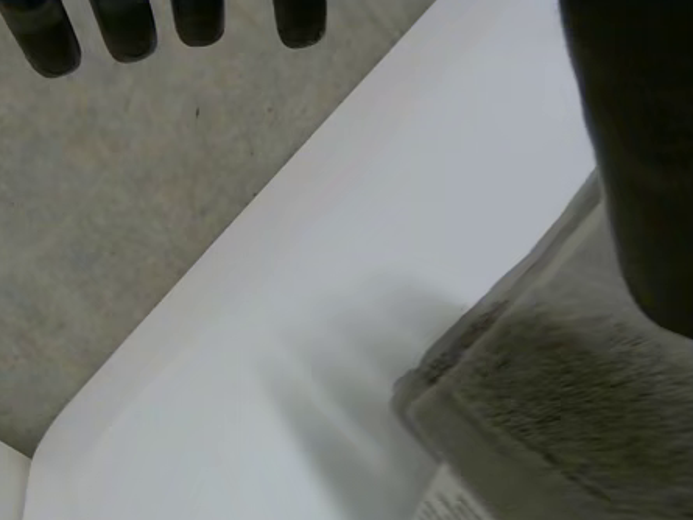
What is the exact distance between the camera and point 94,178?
556 millimetres

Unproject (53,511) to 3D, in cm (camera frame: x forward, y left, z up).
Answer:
(45.1, 21.9, -18.8)

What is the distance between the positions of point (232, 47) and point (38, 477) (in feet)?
1.401

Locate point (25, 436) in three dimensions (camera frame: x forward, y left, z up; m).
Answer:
(0.582, 0.311, -0.172)

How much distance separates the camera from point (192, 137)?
0.583m

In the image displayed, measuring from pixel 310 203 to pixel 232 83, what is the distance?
0.549ft

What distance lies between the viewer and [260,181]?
61.9 centimetres

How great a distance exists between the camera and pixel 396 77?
0.577 m

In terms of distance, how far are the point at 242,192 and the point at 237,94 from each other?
0.098 meters

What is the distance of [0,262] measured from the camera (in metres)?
0.541

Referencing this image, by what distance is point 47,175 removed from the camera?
1.770ft

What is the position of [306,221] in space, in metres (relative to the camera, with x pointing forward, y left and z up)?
(0.489, 0.033, 0.031)

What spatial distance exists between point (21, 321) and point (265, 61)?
0.343 meters

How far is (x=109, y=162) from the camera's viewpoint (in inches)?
21.99

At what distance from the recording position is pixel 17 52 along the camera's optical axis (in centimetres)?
50.7

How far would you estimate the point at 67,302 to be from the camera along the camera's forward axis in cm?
57.3

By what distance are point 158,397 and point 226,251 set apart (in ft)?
0.526

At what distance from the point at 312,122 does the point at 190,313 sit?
23.7cm
